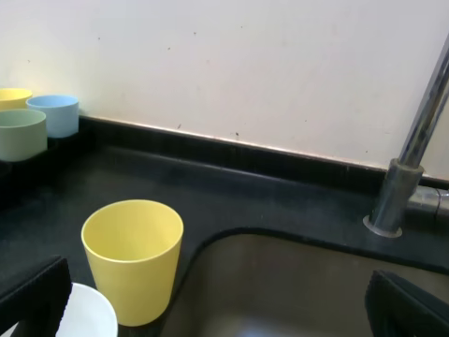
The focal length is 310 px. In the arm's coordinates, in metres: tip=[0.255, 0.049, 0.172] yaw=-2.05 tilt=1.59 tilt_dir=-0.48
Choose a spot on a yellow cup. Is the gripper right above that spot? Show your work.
Yellow cup: at (133, 253)
Spot straight below the gripper: below the picture
Gap right in the picture ~ -0.072 m
Gap up in the picture ~ 0.140 m
Picture right, in the arm's axes = (cos(yaw), sin(yaw)) = (cos(-2.05), sin(-2.05)) = (-0.461, -0.887)
Picture up, in the arm's axes = (-sin(yaw), cos(yaw)) = (0.887, -0.461)
Move = gap right * picture right + gap up * picture up = -0.072 * (-0.461, -0.887) + 0.140 * (0.887, -0.461) = (0.157, -0.001) m
Goal = tip + move = (0.255, 0.049) + (0.157, -0.001) = (0.412, 0.048) m
Distance to move = sqrt(0.157**2 + (-0.001)**2) = 0.157 m
Lined up (within 0.02 m)? 0.157 >= 0.02, so no
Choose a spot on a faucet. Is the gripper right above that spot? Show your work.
Faucet: at (427, 140)
Spot straight below the gripper: below the picture
Gap right in the picture ~ 0.237 m
Gap up in the picture ~ 0.256 m
Picture right, in the arm's axes = (cos(yaw), sin(yaw)) = (cos(-2.05), sin(-2.05)) = (-0.461, -0.887)
Picture up, in the arm's axes = (-sin(yaw), cos(yaw)) = (0.887, -0.461)
Move = gap right * picture right + gap up * picture up = 0.237 * (-0.461, -0.887) + 0.256 * (0.887, -0.461) = (0.118, -0.328) m
Goal = tip + move = (0.255, 0.049) + (0.118, -0.328) = (0.373, -0.279) m
Distance to move = sqrt(0.118**2 + (-0.328)**2) = 0.349 m
Lined up (within 0.02 m)? 0.349 >= 0.02, so no
